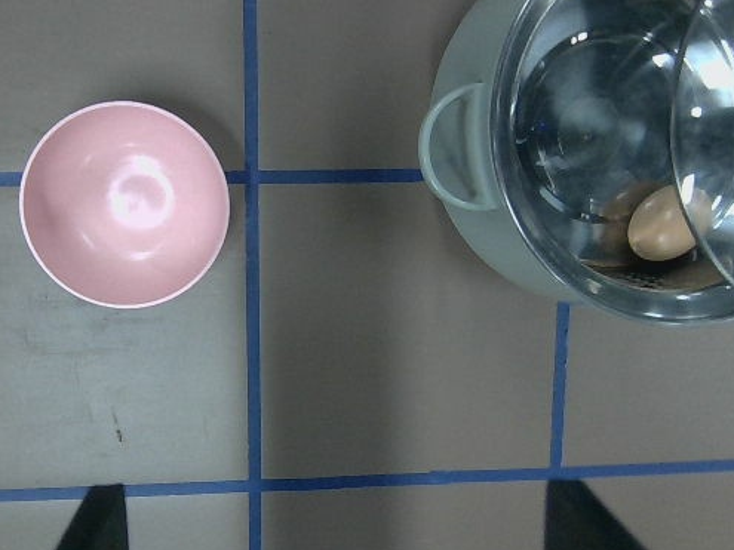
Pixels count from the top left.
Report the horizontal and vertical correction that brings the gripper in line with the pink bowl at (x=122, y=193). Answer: Left by 123 mm, up by 64 mm.
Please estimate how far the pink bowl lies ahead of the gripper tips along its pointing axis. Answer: 339 mm.
